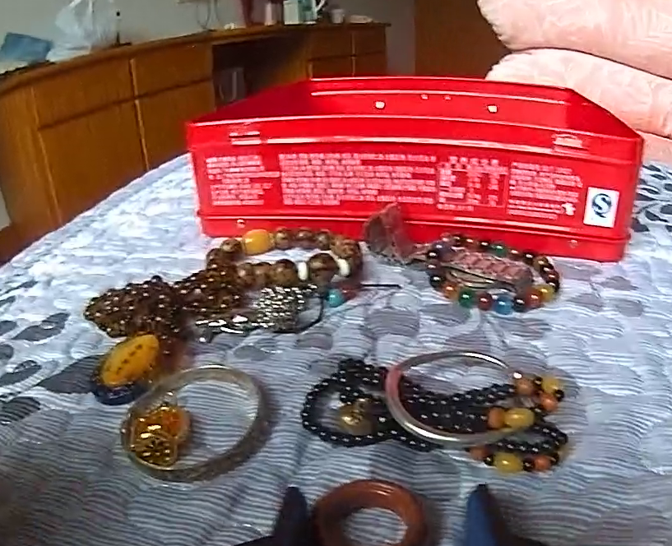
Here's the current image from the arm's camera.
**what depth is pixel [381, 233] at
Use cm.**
Roughly 24.2 cm from the viewpoint.

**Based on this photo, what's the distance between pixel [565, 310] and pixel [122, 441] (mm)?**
Around 177 mm.

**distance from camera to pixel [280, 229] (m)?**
Looks like 0.264 m.

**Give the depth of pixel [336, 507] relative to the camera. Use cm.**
Depth: 11.5 cm.

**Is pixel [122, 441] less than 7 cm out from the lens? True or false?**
false

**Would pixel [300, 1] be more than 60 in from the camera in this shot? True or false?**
true

